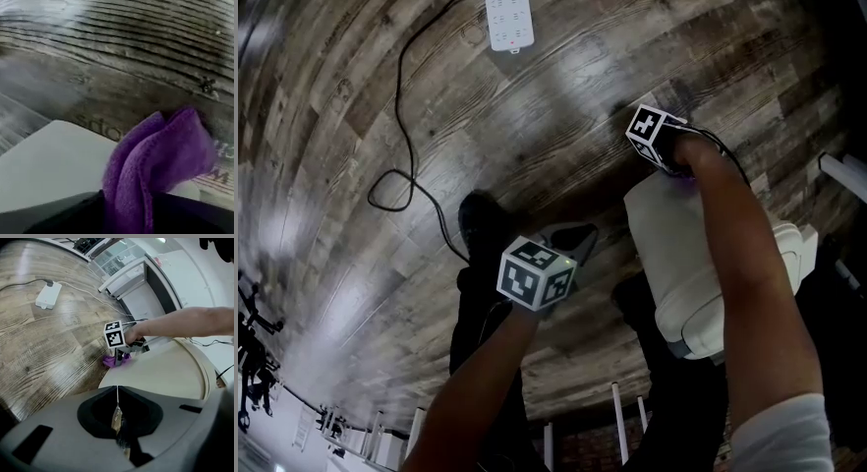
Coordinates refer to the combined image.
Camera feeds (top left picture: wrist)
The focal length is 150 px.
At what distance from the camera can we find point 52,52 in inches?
5.86

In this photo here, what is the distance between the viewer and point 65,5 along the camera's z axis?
0.373 feet

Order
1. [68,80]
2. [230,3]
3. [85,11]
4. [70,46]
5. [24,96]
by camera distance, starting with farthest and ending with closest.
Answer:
1. [24,96]
2. [68,80]
3. [70,46]
4. [85,11]
5. [230,3]

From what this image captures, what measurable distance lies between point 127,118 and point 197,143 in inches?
2.74

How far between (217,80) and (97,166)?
135mm

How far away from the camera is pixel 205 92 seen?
100mm

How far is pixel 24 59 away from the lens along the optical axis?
0.583 ft

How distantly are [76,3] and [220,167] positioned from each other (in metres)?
0.200

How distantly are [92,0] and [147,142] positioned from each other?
4.63 inches

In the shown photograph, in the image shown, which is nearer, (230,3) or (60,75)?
(230,3)

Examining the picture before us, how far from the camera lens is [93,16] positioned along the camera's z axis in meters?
0.109

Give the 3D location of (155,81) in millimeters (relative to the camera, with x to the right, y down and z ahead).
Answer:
(30, -28, 115)

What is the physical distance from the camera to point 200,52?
8.8cm

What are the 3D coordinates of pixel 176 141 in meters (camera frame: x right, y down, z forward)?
(0.043, 0.018, 0.103)

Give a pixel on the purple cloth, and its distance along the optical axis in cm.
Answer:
[142,190], 8.4 cm

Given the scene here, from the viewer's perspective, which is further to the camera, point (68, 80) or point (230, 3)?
point (68, 80)

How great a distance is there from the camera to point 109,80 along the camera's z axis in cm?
13.5

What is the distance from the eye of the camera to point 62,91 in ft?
0.567
